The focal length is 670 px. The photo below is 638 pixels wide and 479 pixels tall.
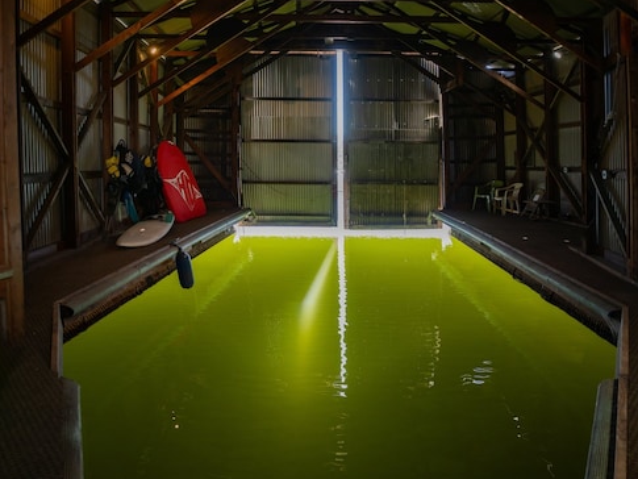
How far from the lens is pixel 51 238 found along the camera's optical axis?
815 cm

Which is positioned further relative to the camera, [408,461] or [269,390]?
[269,390]

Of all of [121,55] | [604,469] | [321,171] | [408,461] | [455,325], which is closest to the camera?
[604,469]

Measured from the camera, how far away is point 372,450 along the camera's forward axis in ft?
11.7

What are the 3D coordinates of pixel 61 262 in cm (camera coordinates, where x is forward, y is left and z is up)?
(737, 282, -25)

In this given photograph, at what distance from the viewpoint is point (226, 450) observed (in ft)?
11.7

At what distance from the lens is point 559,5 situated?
9.31 metres

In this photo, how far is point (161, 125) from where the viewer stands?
13666 mm

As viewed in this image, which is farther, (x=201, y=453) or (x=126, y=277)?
(x=126, y=277)

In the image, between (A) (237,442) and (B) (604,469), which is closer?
(B) (604,469)

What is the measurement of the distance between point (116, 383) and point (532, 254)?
5.14m

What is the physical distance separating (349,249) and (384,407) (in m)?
7.79

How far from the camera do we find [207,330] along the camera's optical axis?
621 cm

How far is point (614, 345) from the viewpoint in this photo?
17.5 feet

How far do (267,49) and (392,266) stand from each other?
5.98m

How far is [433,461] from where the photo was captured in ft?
11.2

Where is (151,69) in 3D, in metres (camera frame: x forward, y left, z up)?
(12.67, 3.17, 3.23)

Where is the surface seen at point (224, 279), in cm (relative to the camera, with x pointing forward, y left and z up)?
(899, 127, -54)

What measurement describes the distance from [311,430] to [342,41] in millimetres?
11663

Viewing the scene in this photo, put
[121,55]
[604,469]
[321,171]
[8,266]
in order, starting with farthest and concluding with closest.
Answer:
[321,171], [121,55], [8,266], [604,469]

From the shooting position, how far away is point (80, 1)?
22.5ft

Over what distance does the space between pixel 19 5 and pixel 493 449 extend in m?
6.37

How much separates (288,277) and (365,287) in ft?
4.29
